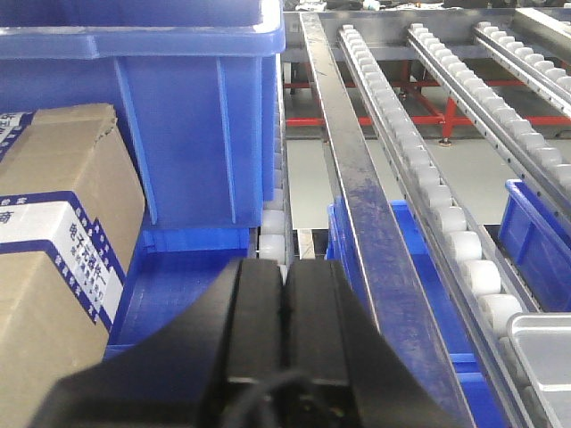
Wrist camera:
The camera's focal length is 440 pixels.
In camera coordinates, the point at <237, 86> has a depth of 11.8 inches.
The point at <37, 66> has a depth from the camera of 11.4 inches.
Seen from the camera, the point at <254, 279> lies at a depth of 4.1 inches.
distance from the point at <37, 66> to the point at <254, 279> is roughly 10.1 inches
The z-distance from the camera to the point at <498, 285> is 13.3 inches.
